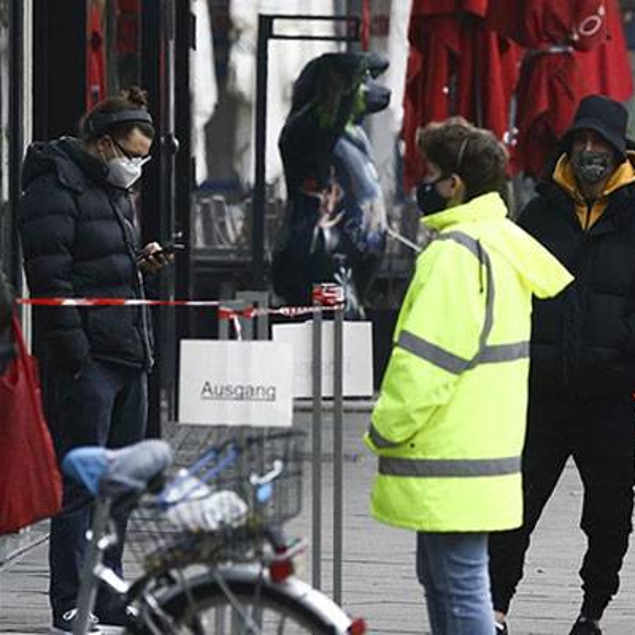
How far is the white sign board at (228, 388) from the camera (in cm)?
1701.6
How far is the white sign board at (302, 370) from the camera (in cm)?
1951.6
